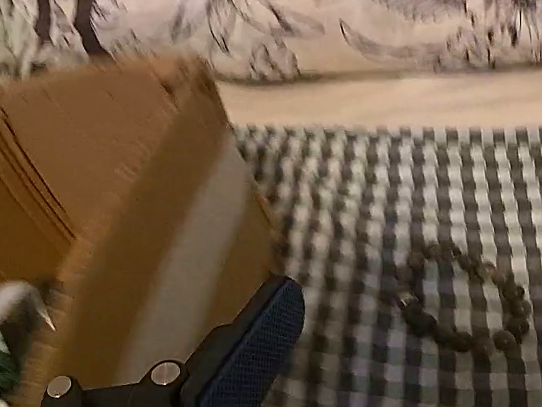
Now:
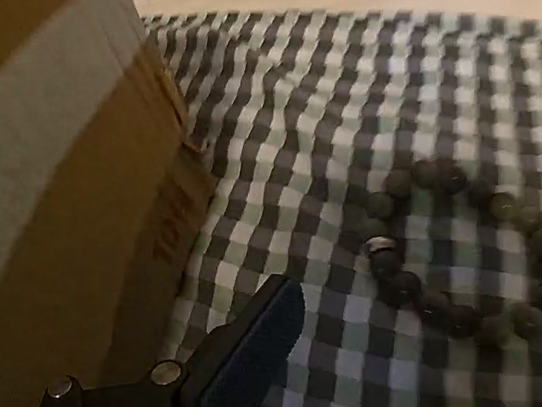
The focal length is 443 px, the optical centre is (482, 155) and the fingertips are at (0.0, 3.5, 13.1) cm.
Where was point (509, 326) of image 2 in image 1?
[493, 344]
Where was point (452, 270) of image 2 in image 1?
[455, 311]
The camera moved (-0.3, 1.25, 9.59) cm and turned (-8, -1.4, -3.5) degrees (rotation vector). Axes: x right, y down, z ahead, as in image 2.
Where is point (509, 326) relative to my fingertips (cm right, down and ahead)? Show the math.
Same point in image 1: (493, 344)
Lens distortion: too large to triangulate
Depth by eye: about 14.9 cm
Right of the camera: about 0.9 cm
Down from the camera: about 6.1 cm
From the fingertips = (right, down, depth) - fingertips = (0.9, 6.1, 14.9) - (0.0, 3.5, 13.1) = (0.9, 2.6, 1.8) cm
Would the fingertips close on that exact spot? no
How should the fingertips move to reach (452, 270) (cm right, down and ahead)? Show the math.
Same point in image 1: (455, 311)
Lens distortion: too large to triangulate
Depth by eye: about 16.1 cm
Right of the camera = (x - centre x) * depth / focal length = (452 - 482) * 16.1 / 443 = -1.1 cm
Down from the camera = (y - centre y) * depth / focal length = (270 - 155) * 16.1 / 443 = 4.2 cm
From the fingertips = (right, down, depth) - fingertips = (-1.1, 4.2, 16.1) - (0.0, 3.5, 13.1) = (-1.1, 0.7, 3.0) cm
Would the fingertips close on that exact spot? no
